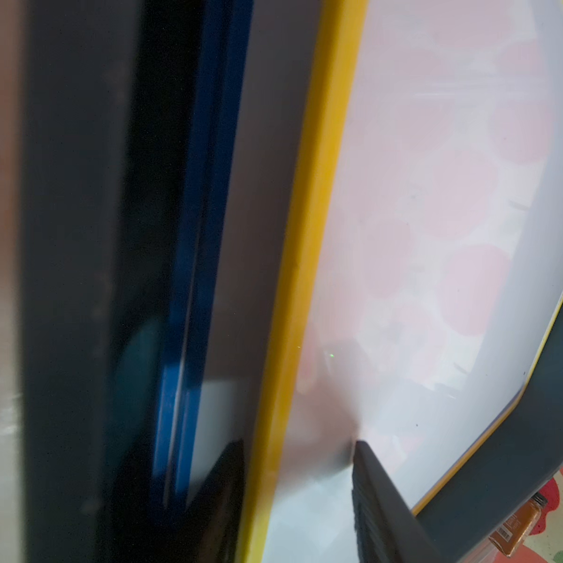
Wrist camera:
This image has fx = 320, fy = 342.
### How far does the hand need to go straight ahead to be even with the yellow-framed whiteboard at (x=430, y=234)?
21mm.

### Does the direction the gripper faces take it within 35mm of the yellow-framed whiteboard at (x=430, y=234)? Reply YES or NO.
NO.

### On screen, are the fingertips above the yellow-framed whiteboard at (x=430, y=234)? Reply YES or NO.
NO.

